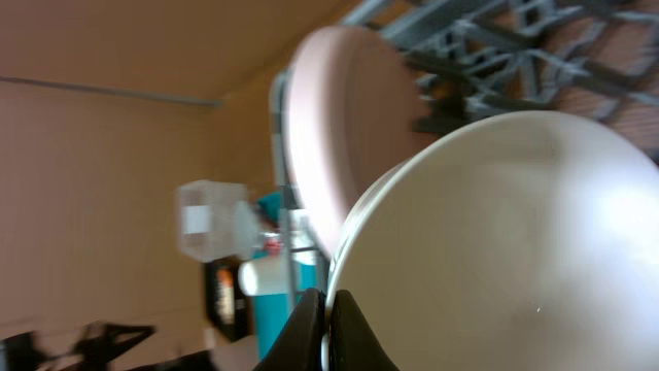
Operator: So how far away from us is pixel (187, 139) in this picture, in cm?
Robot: 106.4 cm
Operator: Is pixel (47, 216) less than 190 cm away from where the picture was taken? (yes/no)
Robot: yes
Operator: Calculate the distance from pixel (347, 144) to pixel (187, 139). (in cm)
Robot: 100.6 cm
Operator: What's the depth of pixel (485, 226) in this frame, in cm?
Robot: 13.0 cm
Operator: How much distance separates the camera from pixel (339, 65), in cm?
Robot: 18.1 cm
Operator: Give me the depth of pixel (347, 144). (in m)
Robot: 0.174 m
